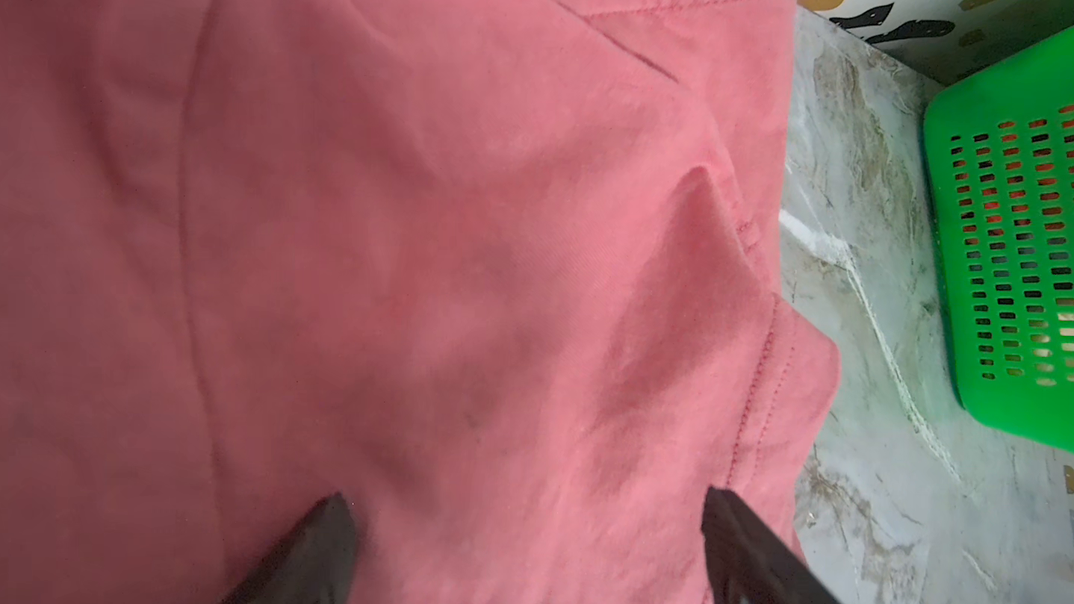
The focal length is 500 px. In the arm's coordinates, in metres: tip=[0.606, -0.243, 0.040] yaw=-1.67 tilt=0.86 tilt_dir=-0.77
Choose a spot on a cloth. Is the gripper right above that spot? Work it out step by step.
Cloth: pixel (297, 181)
Where the gripper would land: (467, 499)
Error right in the picture ~ -0.038 m
Error up in the picture ~ 0.062 m
Picture right, in the arm's axes = (cos(yaw), sin(yaw)) = (cos(-1.67), sin(-1.67)) = (-0.099, -0.995)
Picture up, in the arm's axes = (-sin(yaw), cos(yaw)) = (0.995, -0.099)
Move = error right * picture right + error up * picture up = -0.038 * (-0.099, -0.995) + 0.062 * (0.995, -0.099) = (0.065, 0.032) m
Target = tip + move = (0.606, -0.243) + (0.065, 0.032) = (0.671, -0.211) m
Distance to move = sqrt(0.065**2 + 0.032**2) = 0.072 m
Lined up (within 0.02 m)? 0.072 >= 0.02, so no
